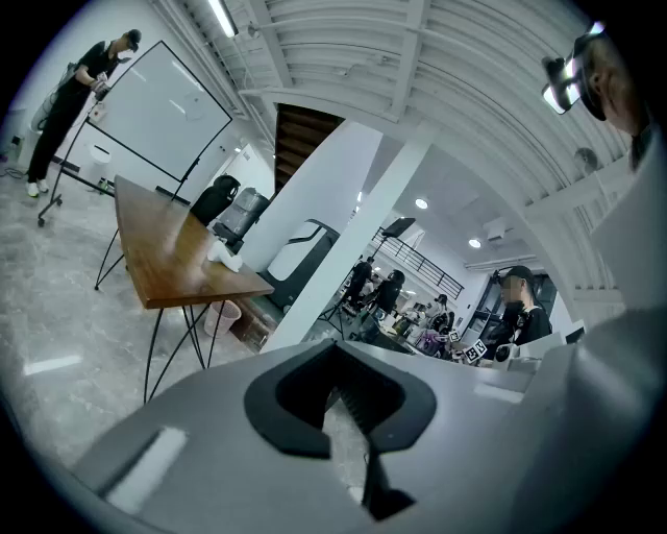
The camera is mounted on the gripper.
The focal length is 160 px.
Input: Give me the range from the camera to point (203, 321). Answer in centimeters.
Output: Approx. 108.9 centimeters
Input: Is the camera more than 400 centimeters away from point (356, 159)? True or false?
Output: False
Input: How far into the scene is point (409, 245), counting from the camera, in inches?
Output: Approx. 263.2 inches
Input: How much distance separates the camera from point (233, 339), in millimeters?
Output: Approx. 1169 millimeters
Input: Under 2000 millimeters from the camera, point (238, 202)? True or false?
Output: False
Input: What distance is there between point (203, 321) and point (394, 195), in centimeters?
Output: Approx. 193.1 centimeters
